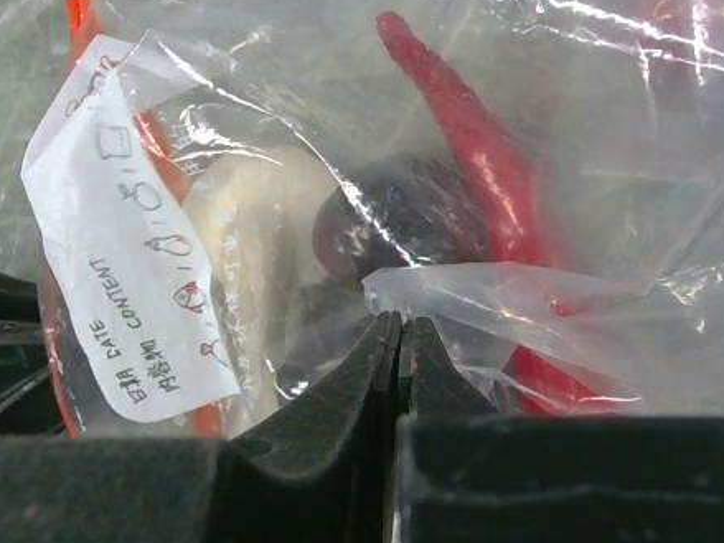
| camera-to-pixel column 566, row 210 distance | 18.7 cm |
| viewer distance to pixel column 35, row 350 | 24.0 cm |
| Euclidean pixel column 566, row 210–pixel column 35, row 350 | 18.8 cm |
